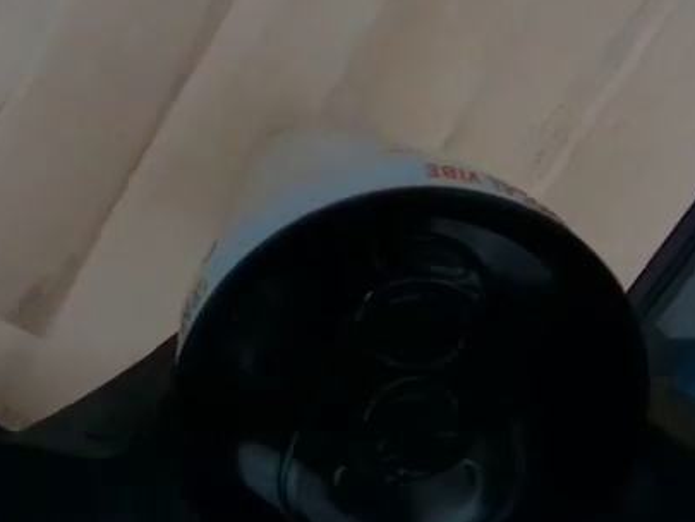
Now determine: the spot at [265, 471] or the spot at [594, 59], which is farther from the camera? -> The spot at [594, 59].
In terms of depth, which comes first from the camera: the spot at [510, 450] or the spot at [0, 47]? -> The spot at [510, 450].
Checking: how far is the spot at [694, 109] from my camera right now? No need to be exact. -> ~9 inches.
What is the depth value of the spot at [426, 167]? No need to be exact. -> ~3 inches.
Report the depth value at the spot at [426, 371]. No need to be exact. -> ~3 inches.
